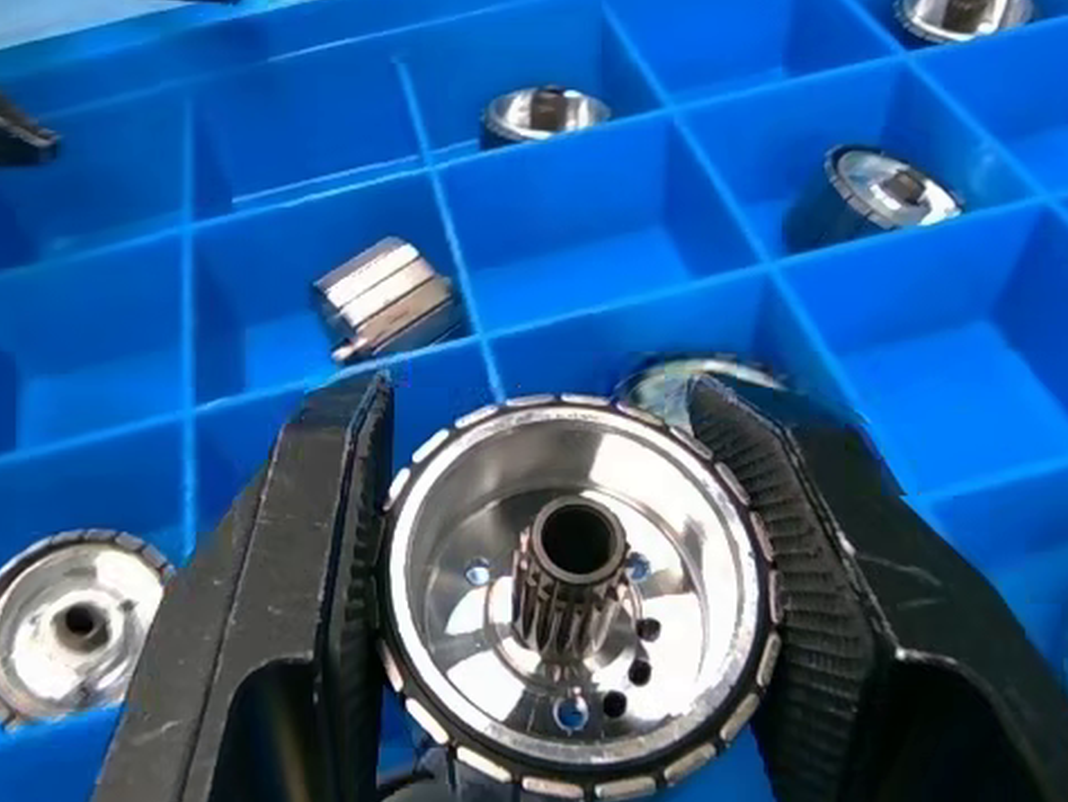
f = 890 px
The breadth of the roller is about 3.4 centimeters.
